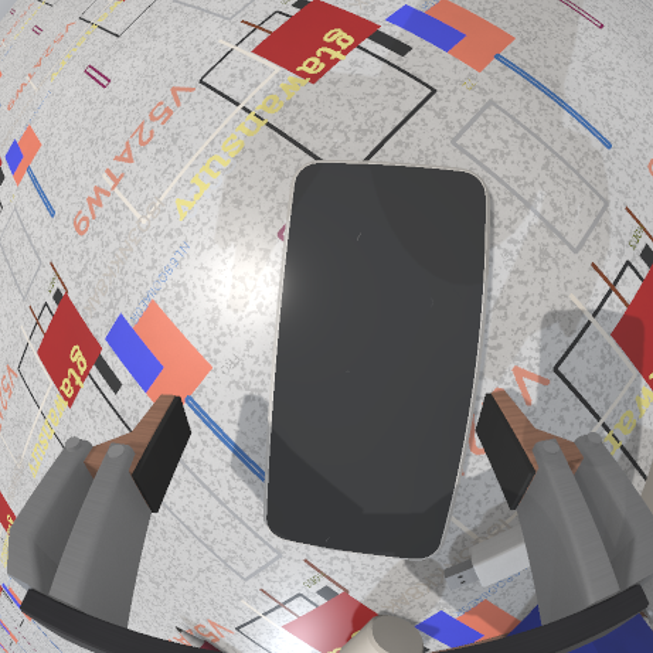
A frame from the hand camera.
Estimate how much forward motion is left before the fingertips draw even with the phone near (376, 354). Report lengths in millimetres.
about 18 mm
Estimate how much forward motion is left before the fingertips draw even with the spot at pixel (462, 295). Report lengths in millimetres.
about 21 mm
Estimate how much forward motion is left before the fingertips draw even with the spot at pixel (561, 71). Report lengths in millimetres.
about 62 mm
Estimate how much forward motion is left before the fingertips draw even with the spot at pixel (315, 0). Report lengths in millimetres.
about 100 mm
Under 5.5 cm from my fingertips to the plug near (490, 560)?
nope
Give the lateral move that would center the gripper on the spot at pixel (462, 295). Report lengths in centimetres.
right 4 cm
